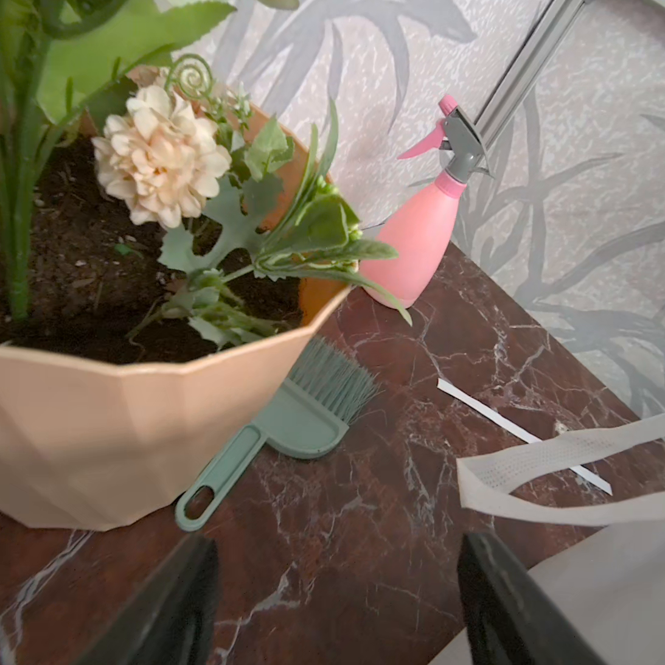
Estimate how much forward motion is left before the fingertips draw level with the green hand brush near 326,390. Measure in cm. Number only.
23.2

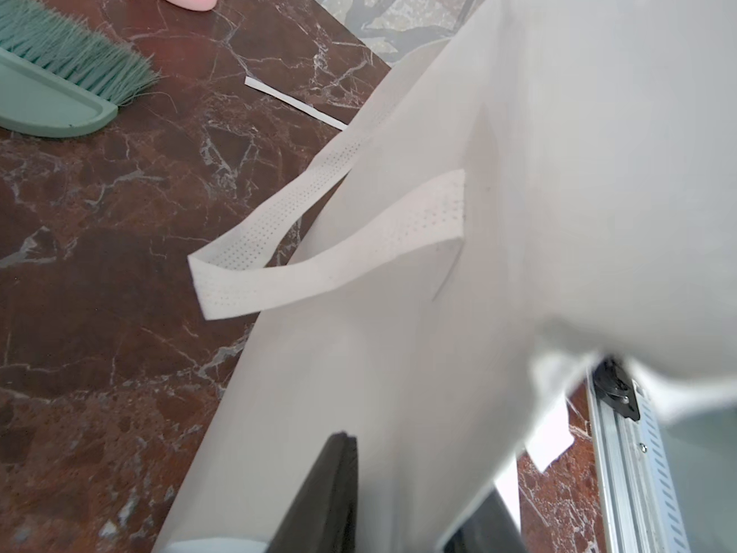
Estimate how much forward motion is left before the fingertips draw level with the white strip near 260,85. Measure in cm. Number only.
37.9

